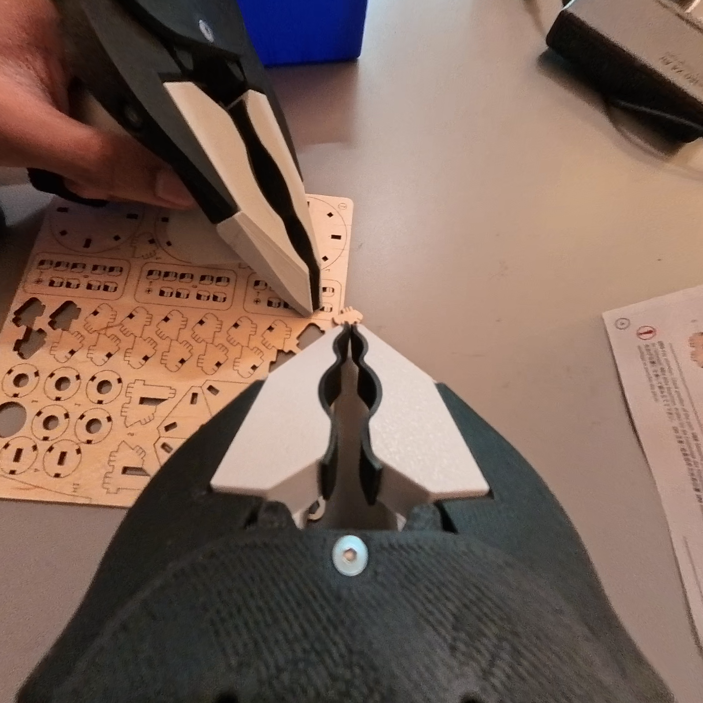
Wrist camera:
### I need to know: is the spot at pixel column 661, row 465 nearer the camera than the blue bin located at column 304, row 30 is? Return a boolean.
true

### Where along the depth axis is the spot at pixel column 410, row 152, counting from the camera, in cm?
around 20.2 cm

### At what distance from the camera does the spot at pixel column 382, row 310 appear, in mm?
around 175 mm

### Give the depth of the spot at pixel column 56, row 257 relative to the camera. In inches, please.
around 6.7 in

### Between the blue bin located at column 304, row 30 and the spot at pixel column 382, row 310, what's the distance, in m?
around 0.194 m

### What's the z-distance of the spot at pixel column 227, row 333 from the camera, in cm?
around 16.4 cm

